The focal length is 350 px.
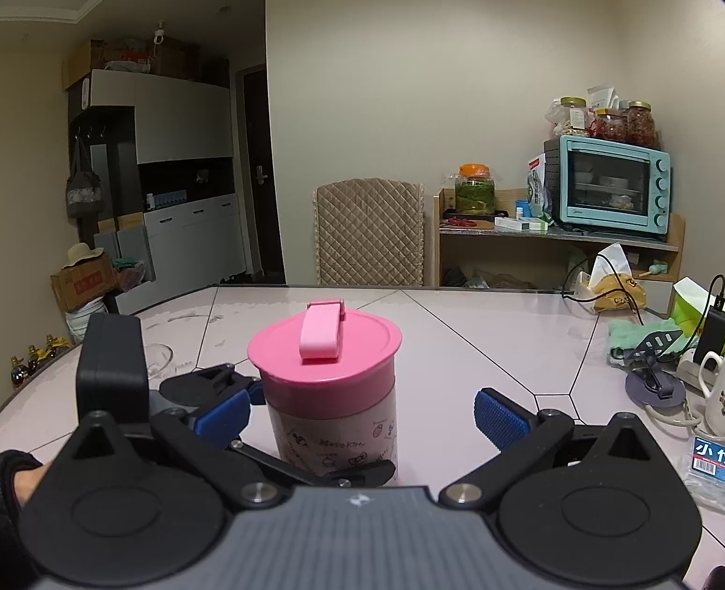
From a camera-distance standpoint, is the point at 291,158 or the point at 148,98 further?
the point at 148,98

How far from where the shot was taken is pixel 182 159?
2.352 meters

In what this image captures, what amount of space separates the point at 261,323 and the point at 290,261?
1.073 metres

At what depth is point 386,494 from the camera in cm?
5.5

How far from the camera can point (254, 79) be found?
2.739m

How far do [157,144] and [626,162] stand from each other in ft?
8.963

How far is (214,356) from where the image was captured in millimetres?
470

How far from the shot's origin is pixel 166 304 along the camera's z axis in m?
0.703

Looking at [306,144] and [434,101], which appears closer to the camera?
[434,101]

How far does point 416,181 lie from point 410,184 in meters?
0.102

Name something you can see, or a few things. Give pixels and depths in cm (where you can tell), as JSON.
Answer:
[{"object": "table", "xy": [453, 330], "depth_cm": 50.8}, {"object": "black sleeve", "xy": [1, 485]}]

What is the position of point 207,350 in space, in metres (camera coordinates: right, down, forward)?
(-0.236, 0.082, 0.491)

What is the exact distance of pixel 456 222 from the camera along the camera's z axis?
1.032 metres

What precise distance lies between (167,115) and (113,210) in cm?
82.0

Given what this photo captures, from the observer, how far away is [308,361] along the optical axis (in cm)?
18.3

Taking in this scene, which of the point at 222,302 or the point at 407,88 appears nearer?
the point at 222,302

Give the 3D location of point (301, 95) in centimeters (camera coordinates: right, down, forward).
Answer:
(-26.5, -87.6, 134.0)

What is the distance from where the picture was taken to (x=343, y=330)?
0.705 ft
